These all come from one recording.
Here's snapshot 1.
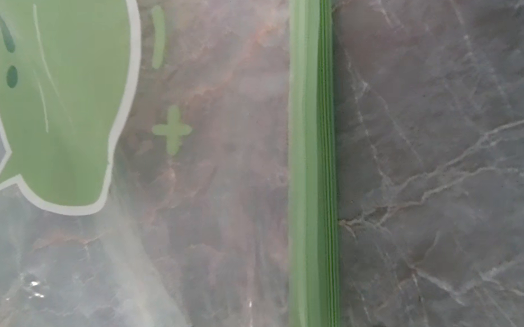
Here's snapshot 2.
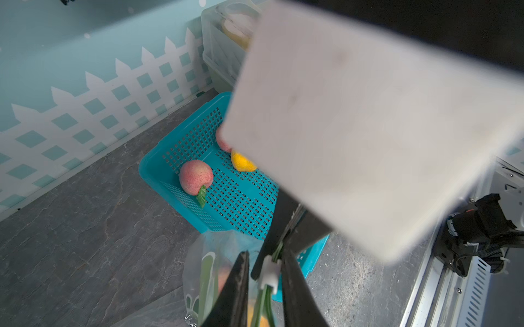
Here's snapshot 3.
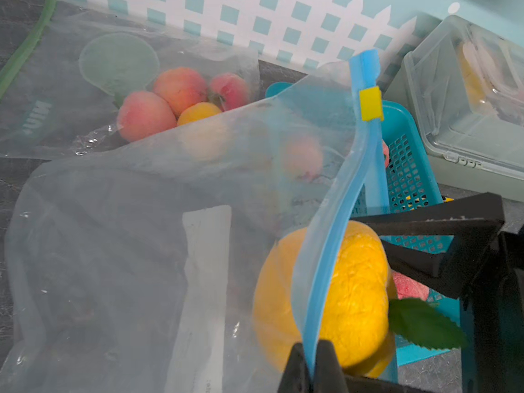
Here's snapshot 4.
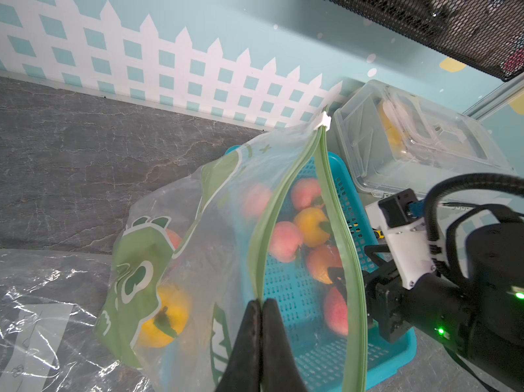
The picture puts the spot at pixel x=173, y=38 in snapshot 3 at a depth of 55 centimetres.
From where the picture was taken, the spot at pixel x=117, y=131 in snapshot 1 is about 15 centimetres away.
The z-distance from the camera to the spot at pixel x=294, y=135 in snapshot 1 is 12 centimetres.
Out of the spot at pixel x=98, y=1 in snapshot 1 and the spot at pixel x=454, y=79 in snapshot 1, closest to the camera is the spot at pixel x=454, y=79 in snapshot 1.
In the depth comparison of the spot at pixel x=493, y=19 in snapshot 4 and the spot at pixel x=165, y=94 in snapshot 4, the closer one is the spot at pixel x=493, y=19 in snapshot 4.
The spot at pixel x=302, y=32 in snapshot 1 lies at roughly 12 centimetres from the camera.
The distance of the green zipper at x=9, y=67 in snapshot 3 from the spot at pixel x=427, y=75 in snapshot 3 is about 62 centimetres.
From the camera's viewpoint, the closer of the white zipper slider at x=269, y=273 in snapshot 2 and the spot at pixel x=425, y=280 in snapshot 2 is the white zipper slider at x=269, y=273 in snapshot 2.
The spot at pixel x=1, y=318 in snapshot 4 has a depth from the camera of 27 centimetres.
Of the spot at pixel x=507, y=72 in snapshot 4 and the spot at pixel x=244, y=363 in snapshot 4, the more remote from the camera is the spot at pixel x=507, y=72 in snapshot 4.
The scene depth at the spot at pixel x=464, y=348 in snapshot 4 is 19 centimetres.
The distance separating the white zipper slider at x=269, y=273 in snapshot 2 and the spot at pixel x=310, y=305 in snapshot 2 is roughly 4 centimetres.
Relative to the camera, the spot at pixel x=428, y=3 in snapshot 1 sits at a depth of 11 centimetres.
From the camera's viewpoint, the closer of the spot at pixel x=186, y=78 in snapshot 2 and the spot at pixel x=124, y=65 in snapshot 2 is the spot at pixel x=124, y=65 in snapshot 2.
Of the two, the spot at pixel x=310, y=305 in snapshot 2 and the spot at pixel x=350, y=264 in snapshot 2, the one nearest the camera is the spot at pixel x=310, y=305 in snapshot 2.
